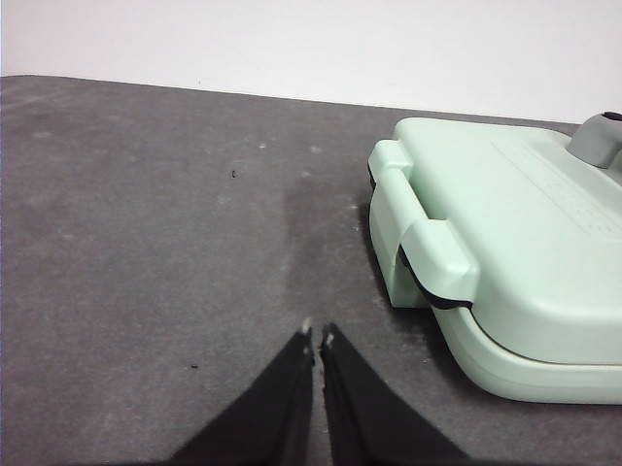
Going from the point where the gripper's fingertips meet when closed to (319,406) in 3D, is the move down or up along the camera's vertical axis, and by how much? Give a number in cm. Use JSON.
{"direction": "down", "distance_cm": 6.4}

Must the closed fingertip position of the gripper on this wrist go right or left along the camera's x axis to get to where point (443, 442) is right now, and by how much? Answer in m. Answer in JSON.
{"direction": "right", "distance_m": 0.019}

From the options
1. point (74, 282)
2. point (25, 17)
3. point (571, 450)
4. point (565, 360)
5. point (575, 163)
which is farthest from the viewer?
point (25, 17)

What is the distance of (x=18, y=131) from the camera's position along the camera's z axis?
18.84 inches

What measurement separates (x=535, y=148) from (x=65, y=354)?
0.36 m

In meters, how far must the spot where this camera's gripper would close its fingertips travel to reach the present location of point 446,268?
0.12

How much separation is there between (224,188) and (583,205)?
0.30 metres

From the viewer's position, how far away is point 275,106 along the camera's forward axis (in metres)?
0.66

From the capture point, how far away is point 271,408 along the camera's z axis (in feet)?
0.26

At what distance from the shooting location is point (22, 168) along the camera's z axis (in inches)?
16.29

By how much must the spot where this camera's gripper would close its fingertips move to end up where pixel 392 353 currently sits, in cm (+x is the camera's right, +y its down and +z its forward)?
(4.5, 4.5, 15.2)

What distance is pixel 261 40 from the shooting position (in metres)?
0.65

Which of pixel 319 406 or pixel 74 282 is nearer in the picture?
pixel 319 406

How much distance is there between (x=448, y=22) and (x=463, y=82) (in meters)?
0.09

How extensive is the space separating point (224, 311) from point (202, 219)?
0.370 ft

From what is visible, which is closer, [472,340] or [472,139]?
[472,340]

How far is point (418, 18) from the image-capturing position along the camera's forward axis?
2.122 feet

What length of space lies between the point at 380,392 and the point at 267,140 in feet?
1.59

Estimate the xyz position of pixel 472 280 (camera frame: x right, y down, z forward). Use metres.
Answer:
(0.079, 0.024, 0.226)

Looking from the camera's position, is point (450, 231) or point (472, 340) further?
point (450, 231)

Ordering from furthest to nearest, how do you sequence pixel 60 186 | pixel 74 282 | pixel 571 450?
pixel 60 186, pixel 74 282, pixel 571 450

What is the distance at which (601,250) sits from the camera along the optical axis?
236 mm

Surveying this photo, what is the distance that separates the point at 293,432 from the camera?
0.284 ft

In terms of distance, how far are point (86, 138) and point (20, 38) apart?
27.5 cm

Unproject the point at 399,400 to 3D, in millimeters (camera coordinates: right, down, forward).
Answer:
(15, 31, 82)

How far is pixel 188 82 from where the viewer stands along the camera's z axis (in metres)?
0.67

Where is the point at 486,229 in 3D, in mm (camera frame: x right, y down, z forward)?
(93, -2, 244)
